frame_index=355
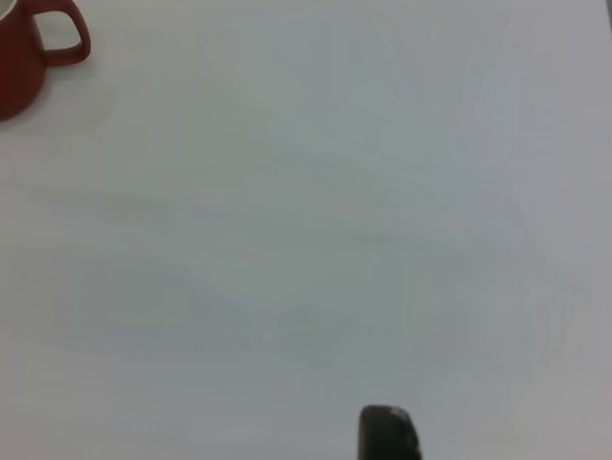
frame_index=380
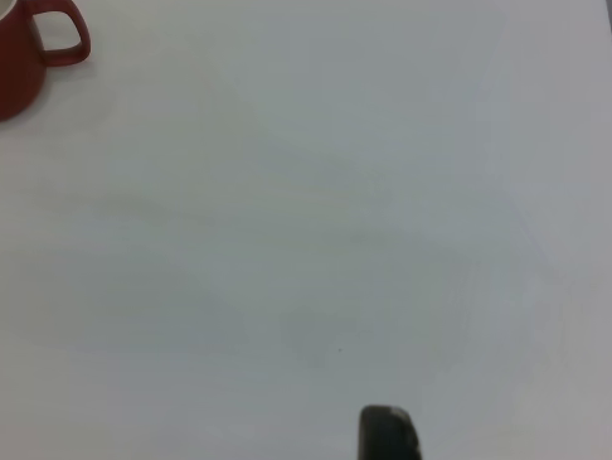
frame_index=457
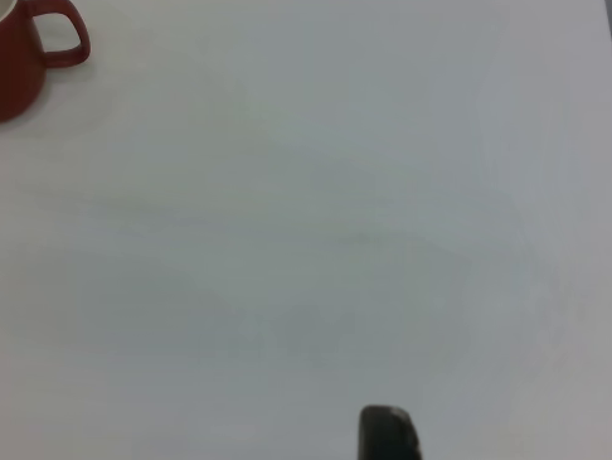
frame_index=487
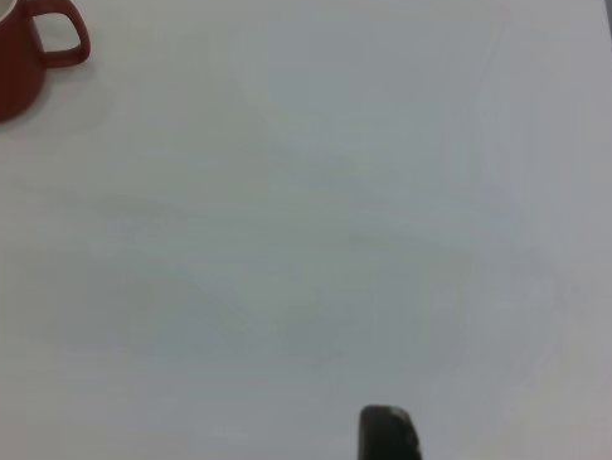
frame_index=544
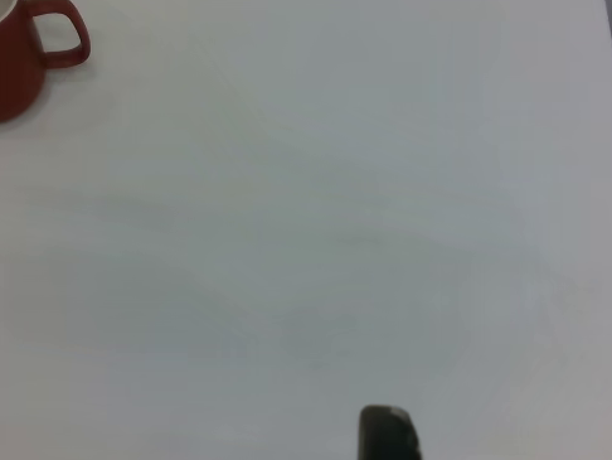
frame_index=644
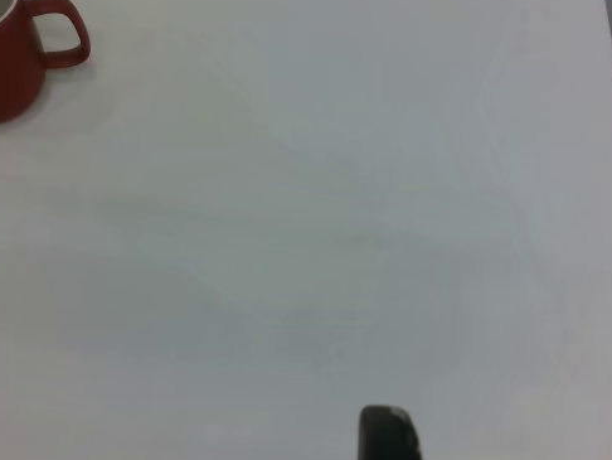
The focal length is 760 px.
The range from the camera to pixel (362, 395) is 0.486 m.
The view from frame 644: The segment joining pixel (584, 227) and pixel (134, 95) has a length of 0.351 m.
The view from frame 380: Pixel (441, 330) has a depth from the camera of 0.516 m.
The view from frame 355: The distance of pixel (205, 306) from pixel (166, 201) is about 0.088 m.
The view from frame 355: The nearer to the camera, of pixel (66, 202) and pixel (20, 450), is pixel (20, 450).
